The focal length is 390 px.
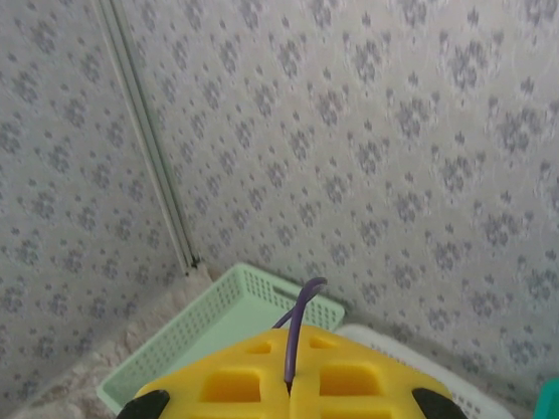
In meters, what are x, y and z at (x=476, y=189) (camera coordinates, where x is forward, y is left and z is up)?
(0.468, -0.237, 0.024)

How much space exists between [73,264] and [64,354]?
19.2 cm

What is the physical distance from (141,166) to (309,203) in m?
0.397

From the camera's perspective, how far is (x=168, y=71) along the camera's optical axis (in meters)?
0.703

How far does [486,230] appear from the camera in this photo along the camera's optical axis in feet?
1.596

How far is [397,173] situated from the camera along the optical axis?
52.3 cm

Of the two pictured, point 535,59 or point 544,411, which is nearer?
point 535,59

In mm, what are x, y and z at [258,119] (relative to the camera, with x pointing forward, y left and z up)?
(627, 33, 145)

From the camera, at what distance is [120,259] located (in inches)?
33.63

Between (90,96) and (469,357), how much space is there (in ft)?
2.576

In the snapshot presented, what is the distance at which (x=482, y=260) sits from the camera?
511 millimetres

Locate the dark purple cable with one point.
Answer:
(295,328)

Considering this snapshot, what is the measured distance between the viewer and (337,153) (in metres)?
0.568

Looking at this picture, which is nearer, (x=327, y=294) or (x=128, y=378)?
(x=128, y=378)

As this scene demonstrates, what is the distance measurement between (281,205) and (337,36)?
0.314 m

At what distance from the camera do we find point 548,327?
50.2cm

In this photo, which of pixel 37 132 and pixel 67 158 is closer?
pixel 37 132

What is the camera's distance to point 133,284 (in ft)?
2.948
